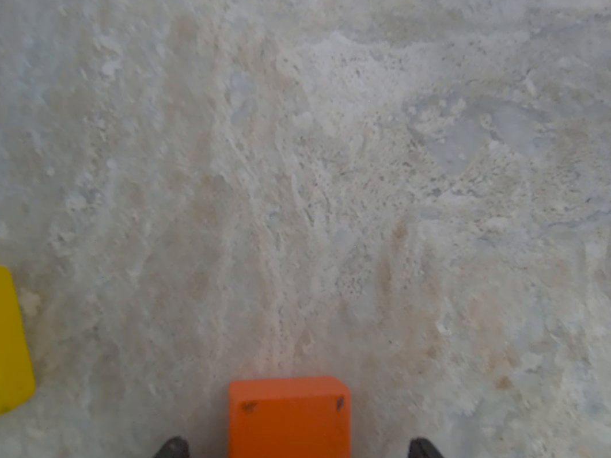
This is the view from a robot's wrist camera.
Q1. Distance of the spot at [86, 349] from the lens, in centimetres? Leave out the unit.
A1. 9.4

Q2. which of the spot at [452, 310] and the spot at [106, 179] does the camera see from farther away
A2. spot at [452, 310]

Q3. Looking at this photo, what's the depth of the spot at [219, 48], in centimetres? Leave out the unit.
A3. 10.9

